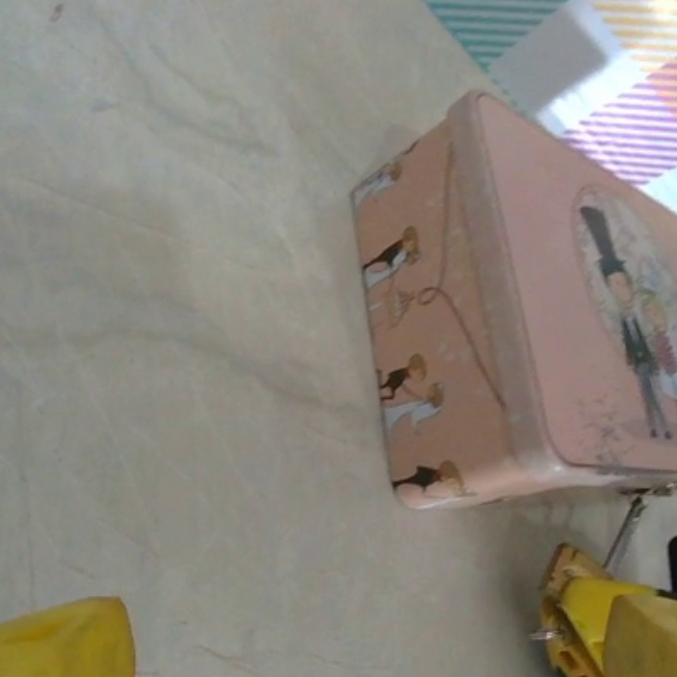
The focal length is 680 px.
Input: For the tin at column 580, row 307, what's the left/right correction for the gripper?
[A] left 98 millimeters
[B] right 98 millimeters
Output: B
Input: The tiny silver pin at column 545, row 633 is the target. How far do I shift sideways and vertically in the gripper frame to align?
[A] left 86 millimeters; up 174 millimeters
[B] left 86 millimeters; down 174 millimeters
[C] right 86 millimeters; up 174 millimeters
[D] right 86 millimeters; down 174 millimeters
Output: D
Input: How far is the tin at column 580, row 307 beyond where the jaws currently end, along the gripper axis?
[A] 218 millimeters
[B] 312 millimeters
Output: A
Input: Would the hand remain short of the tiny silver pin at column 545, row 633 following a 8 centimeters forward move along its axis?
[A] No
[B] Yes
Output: B
